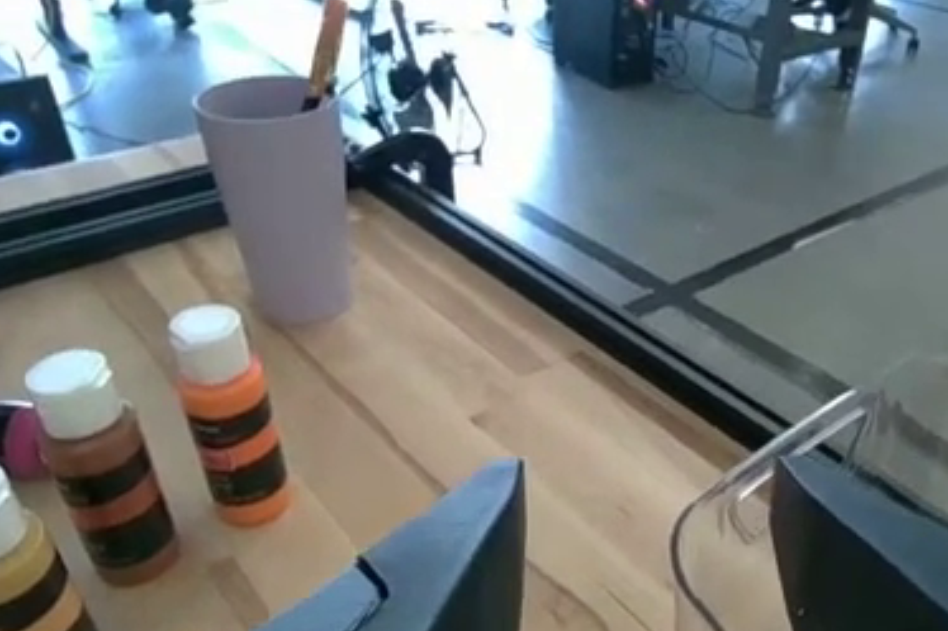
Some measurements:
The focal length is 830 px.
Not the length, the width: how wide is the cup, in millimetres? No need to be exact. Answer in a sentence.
It's about 66 millimetres across.
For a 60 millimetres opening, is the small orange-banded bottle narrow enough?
Yes.
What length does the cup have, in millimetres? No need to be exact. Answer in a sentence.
I make the cup about 145 millimetres.
